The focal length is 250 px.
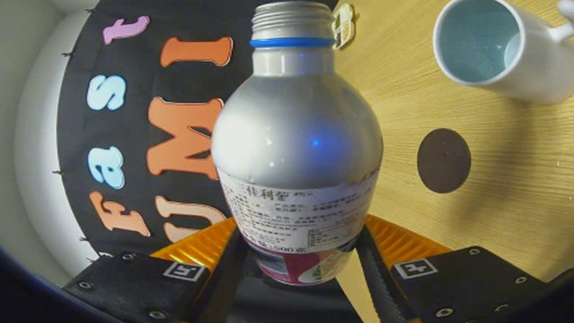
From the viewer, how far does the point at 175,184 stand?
0.66 meters

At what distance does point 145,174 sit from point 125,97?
269 mm

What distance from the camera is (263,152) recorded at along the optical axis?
0.239 feet

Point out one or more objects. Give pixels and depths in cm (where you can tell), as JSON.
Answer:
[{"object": "coaster", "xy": [444, 160], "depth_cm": 20.8}, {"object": "table", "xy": [527, 188]}, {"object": "cup", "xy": [508, 49]}, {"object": "uncapped bottle", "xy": [296, 143], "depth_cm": 7.1}]

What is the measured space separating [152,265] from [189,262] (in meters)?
0.02

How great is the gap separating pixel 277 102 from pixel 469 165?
193 mm

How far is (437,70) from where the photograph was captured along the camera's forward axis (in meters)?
0.20

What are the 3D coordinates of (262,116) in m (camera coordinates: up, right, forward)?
(0.015, -0.007, 0.073)

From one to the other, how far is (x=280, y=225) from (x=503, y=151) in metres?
0.18

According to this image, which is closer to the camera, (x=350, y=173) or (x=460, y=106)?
(x=350, y=173)

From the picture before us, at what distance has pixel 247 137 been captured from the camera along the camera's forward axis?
0.245 ft

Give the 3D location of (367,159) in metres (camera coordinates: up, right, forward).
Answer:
(0.000, 0.027, 0.079)

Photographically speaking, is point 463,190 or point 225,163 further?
point 463,190

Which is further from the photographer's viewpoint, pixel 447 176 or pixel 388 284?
pixel 447 176

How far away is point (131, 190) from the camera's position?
660mm

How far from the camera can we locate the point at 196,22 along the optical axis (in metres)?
0.56

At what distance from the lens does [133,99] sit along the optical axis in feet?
1.96

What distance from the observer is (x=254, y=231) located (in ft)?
0.32
